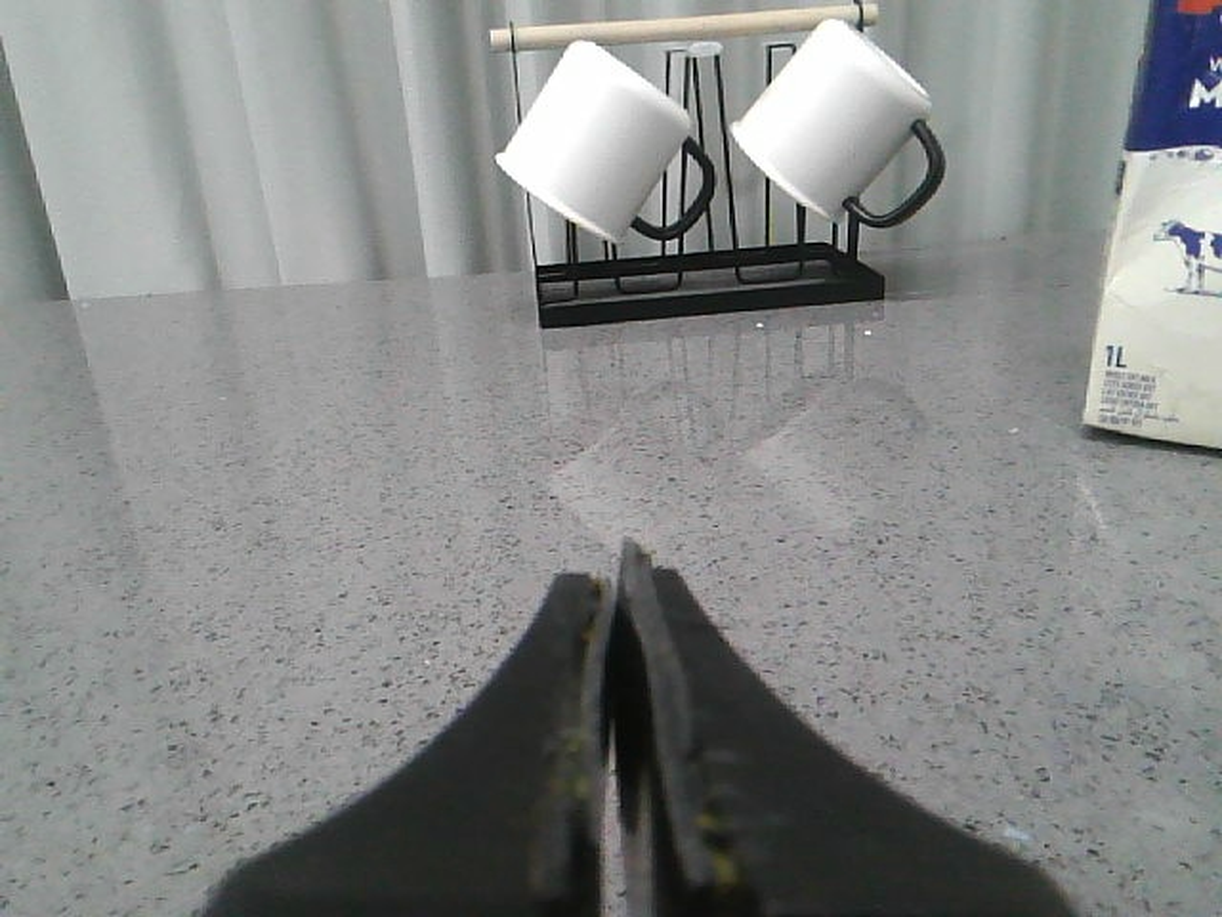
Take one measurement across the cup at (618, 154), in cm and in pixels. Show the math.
Real span ≈ 8.6 cm
Edge pixels: (572, 220), (662, 92)
Span in the image = sqrt((662 - 572)^2 + (220 - 92)^2) = 156 px
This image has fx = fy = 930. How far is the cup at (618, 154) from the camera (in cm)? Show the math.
Depth = focal length * real span / span in the image = 930 * 8.6 / 156 = 51.3 cm
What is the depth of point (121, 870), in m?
0.208
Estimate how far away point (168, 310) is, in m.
0.722
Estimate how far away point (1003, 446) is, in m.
0.385
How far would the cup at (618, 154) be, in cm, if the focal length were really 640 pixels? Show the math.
Depth = focal length * real span / span in the image = 640 * 8.6 / 156 = 35.3 cm
